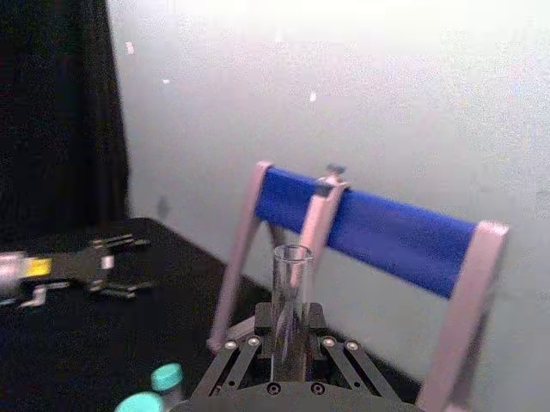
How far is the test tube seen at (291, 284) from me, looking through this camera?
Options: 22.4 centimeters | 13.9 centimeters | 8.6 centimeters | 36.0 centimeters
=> 13.9 centimeters
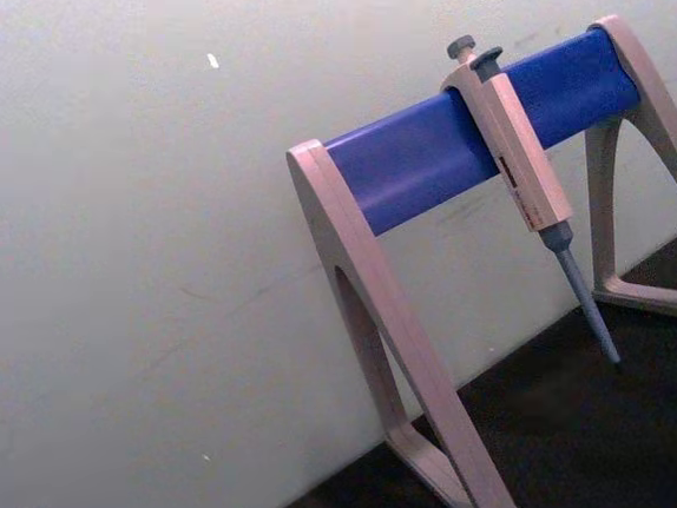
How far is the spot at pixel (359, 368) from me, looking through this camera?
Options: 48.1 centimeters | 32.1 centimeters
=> 48.1 centimeters
